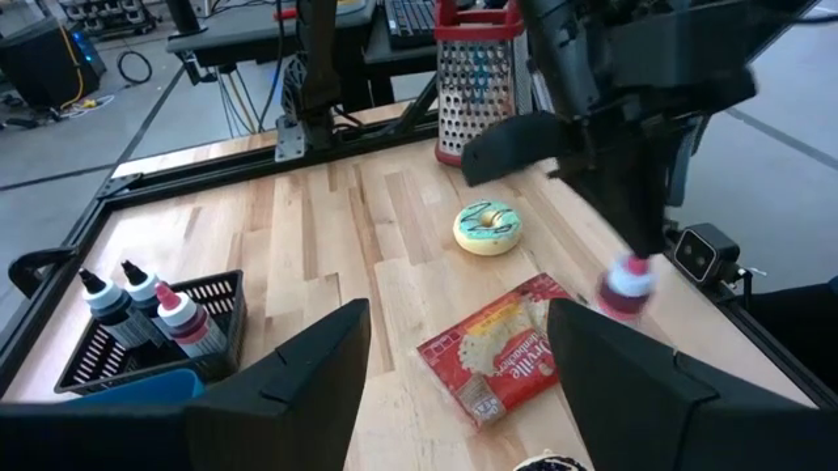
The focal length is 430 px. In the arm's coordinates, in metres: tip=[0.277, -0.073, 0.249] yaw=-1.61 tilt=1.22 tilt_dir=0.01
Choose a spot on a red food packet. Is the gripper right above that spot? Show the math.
Red food packet: at (504, 353)
Going straight down, the gripper lands: below the image
Gap right in the image ~ 0.033 m
Gap up in the image ~ 0.156 m
Image right, in the arm's axes = (cos(yaw), sin(yaw)) = (cos(-1.61), sin(-1.61)) = (-0.039, -0.999)
Image up, in the arm's axes = (-sin(yaw), cos(yaw)) = (0.999, -0.039)
Move = gap right * image right + gap up * image up = 0.033 * (-0.039, -0.999) + 0.156 * (0.999, -0.039) = (0.155, -0.039) m
New position = tip + move = (0.277, -0.073) + (0.155, -0.039) = (0.432, -0.112) m
Length of the move = sqrt(0.155**2 + (-0.039)**2) = 0.160 m
Lined up (within 0.02 m)? 0.160 >= 0.02, so no
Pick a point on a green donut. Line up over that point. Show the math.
Green donut: at (487, 225)
Going straight down, the gripper lands: below the image
Gap right in the image ~ 0.037 m
Gap up in the image ~ 0.331 m
Image right, in the arm's axes = (cos(yaw), sin(yaw)) = (cos(-1.61), sin(-1.61)) = (-0.039, -0.999)
Image up, in the arm's axes = (-sin(yaw), cos(yaw)) = (0.999, -0.039)
Move = gap right * image right + gap up * image up = 0.037 * (-0.039, -0.999) + 0.331 * (0.999, -0.039) = (0.329, -0.050) m
New position = tip + move = (0.277, -0.073) + (0.329, -0.050) = (0.606, -0.123) m
Length of the move = sqrt(0.329**2 + (-0.050)**2) = 0.333 m
Lined up before the move (within 0.02 m)? 0.333 >= 0.02, so no
